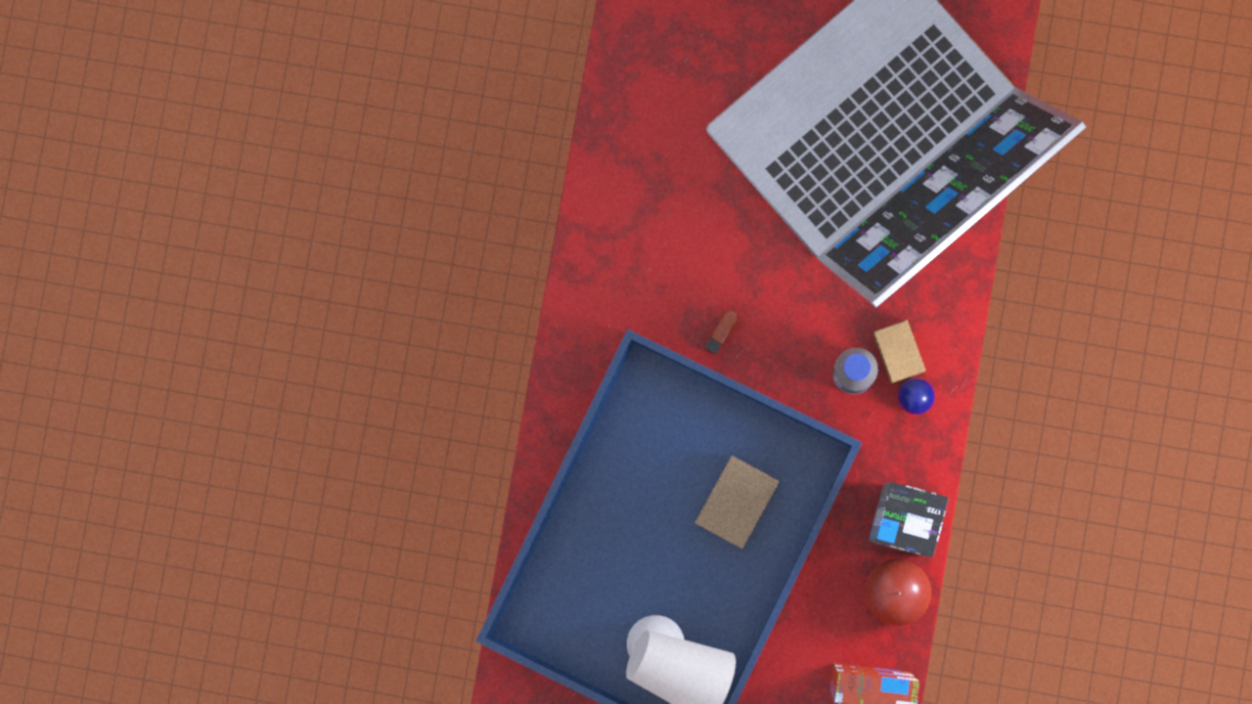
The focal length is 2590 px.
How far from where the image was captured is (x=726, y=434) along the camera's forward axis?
120.13 inches

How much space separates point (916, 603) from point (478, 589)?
0.937 metres

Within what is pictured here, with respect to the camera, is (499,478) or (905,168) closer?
(905,168)

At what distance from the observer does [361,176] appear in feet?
12.386

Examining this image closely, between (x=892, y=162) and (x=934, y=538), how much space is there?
47.6cm

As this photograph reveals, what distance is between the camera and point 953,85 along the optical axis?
3.054 meters

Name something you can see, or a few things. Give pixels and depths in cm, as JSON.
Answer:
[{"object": "laptop", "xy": [887, 139], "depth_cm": 305.5}]

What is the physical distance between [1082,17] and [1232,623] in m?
0.893

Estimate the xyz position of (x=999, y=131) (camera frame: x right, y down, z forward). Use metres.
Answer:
(0.431, -0.255, 2.991)

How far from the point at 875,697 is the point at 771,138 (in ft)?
2.225

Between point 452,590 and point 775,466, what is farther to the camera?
point 452,590

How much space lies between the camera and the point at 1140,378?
12.125ft

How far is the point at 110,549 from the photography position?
12.332 ft

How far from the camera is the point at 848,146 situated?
305.6 cm

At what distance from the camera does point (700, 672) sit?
291.3 centimetres

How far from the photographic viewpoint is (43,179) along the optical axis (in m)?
3.800

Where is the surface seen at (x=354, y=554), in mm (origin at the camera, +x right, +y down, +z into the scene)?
(-392, 293, 3739)
